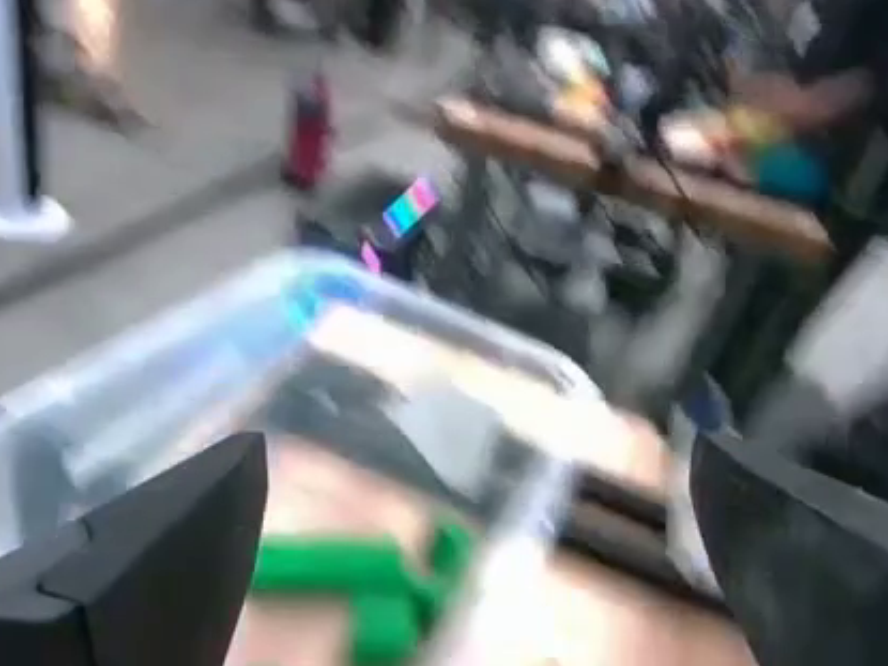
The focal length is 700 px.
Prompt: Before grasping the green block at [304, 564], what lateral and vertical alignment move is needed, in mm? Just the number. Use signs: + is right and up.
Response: (-73, -179)

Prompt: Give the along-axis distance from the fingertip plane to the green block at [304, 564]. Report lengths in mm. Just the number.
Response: 210

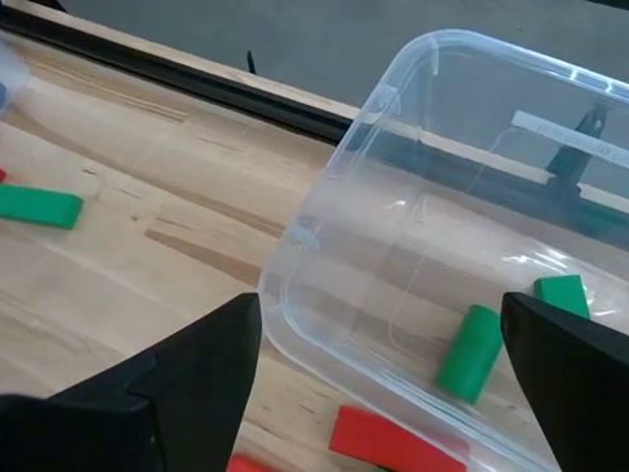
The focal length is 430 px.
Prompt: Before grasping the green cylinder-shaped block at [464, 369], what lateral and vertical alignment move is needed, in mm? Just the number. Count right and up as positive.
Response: (+70, -131)

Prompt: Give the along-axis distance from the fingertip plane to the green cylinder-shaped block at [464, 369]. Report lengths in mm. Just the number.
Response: 145

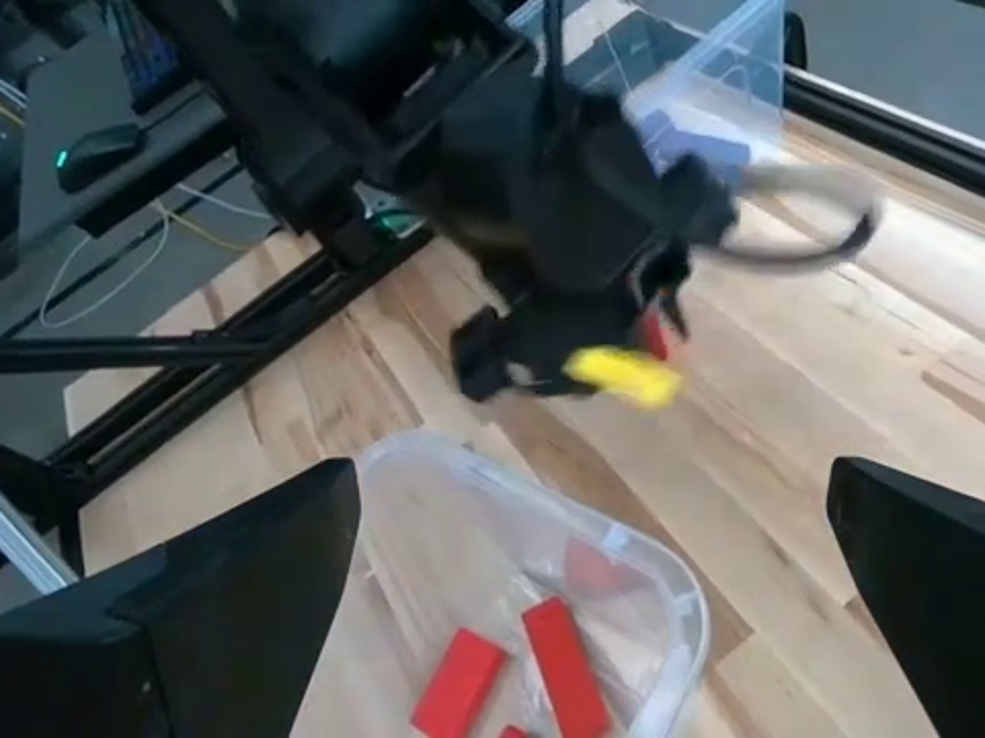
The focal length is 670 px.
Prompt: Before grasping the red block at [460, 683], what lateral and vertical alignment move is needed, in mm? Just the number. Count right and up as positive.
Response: (-58, -252)

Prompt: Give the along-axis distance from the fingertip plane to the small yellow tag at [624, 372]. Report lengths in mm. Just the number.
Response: 193

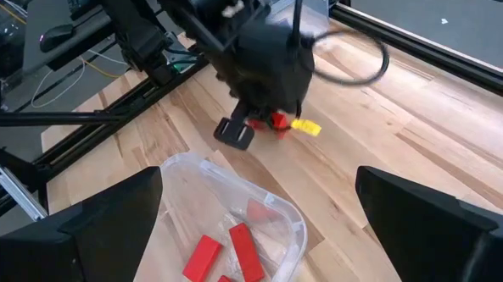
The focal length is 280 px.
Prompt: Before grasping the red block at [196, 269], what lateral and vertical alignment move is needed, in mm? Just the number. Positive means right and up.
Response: (-68, -261)

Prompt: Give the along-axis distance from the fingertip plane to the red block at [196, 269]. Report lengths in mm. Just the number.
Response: 193

